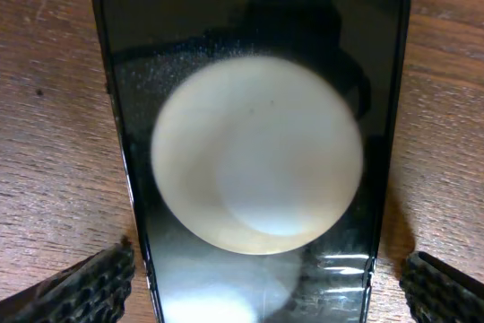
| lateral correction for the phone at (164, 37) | left 1 inch |
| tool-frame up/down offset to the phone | up 3 inches |
